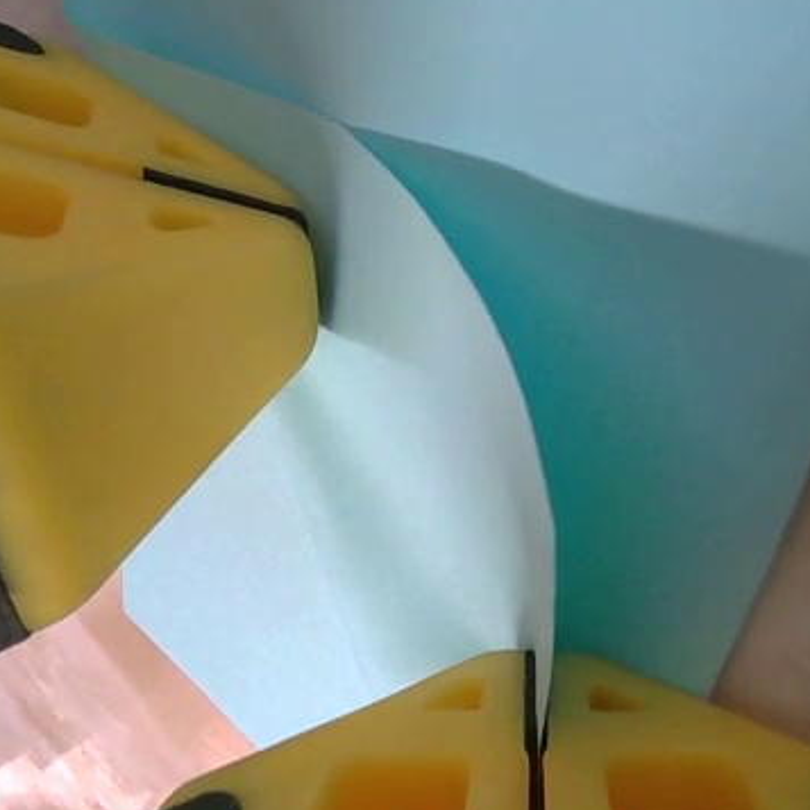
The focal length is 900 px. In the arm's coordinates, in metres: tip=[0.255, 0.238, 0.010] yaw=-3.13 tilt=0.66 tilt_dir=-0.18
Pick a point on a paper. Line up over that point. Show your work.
Paper: at (659, 51)
Going straight down, the gripper lands at: (551, 689)
Gap right in the picture ≈ 0.011 m
Gap up in the picture ≈ 0.064 m
Picture right, in the arm's axes = (cos(yaw), sin(yaw)) = (cos(-3.13), sin(-3.13)) = (-1.000, -0.012)
Picture up, in the arm's axes = (-sin(yaw), cos(yaw)) = (0.012, -1.000)
Move = gap right * picture right + gap up * picture up = 0.011 * (-1.000, -0.012) + 0.064 * (0.012, -1.000) = (-0.010, -0.064) m
Goal = tip + move = (0.255, 0.238) + (-0.010, -0.064) = (0.245, 0.174) m
Distance to move = sqrt((-0.010)^2 + (-0.064)^2) = 0.065 m
Lined up before moving (within 0.02 m)? 0.065 >= 0.02, so no
